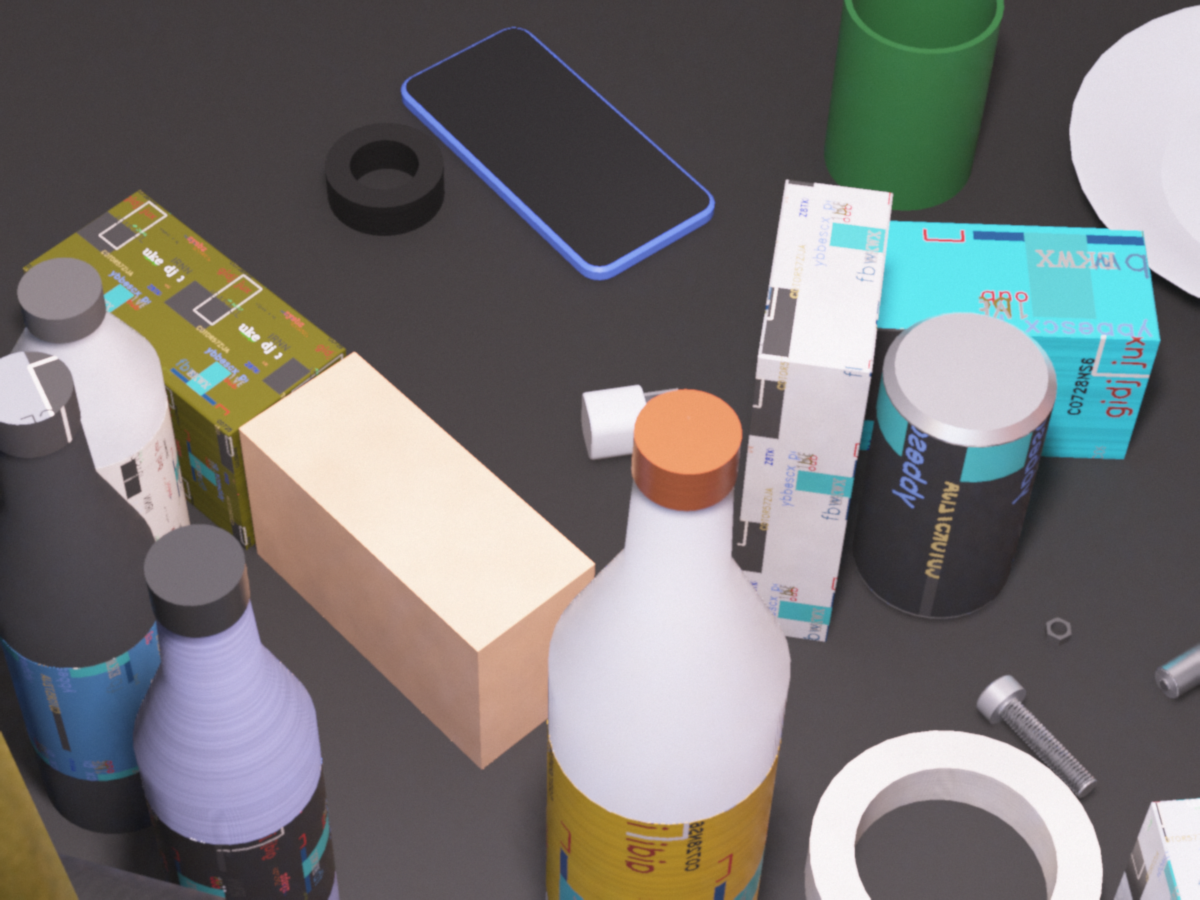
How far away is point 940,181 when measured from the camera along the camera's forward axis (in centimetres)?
114.5

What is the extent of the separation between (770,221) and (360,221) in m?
0.19

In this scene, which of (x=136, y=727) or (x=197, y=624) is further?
(x=136, y=727)

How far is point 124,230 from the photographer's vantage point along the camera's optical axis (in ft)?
3.38

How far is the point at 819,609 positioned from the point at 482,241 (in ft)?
0.86

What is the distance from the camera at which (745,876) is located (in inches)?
32.88

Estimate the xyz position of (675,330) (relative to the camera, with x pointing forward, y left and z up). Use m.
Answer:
(1.106, -0.034, 0.054)

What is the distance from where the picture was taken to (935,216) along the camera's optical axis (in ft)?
3.78

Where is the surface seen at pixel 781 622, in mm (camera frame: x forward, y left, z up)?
(997, -73, -70)

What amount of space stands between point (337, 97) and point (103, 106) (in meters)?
0.11

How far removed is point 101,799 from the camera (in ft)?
3.02

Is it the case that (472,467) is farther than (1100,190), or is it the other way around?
(1100,190)

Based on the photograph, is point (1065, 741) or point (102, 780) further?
point (1065, 741)

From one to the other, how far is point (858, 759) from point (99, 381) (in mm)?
319

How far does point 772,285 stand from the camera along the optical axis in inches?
35.16

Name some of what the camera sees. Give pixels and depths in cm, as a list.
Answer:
- block (412,553): 92.5 cm
- phone (558,153): 116.2 cm

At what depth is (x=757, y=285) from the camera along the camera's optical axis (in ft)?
3.69

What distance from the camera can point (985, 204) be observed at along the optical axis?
3.801 feet
